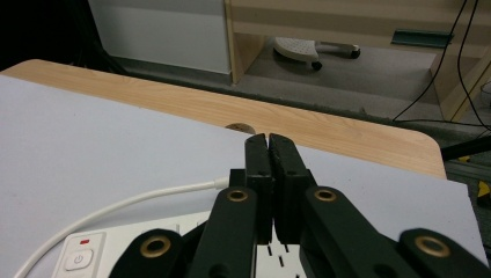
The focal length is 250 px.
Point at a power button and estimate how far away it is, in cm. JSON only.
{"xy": [79, 258], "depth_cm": 18.5}
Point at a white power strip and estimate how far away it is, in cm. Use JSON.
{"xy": [94, 248], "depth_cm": 19.0}
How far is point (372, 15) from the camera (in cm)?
110.7
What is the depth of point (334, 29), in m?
1.197
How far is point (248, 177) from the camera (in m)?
0.078
